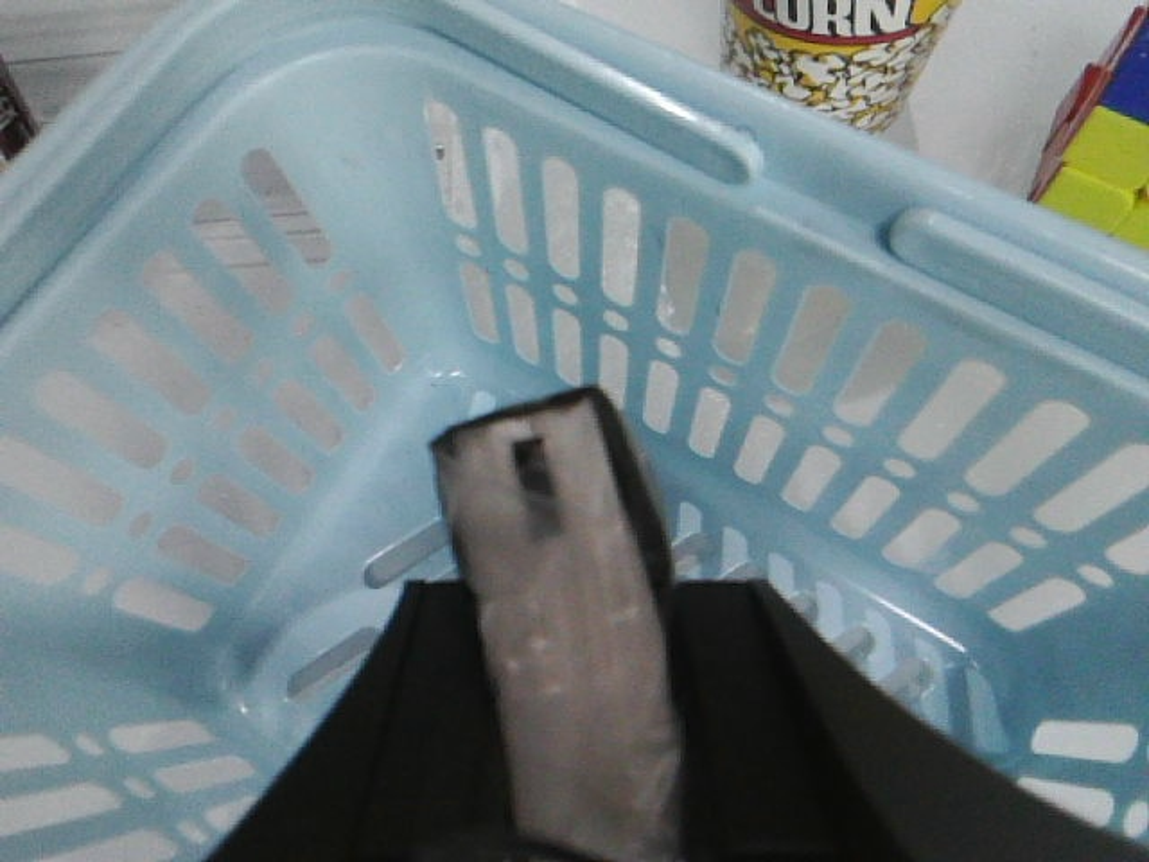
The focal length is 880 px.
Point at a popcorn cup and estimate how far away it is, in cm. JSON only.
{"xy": [848, 58], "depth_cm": 34.3}
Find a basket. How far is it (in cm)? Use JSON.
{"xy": [333, 228], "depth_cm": 27.0}
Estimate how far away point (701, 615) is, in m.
0.105
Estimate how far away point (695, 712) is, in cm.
9.1
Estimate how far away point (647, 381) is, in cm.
30.0
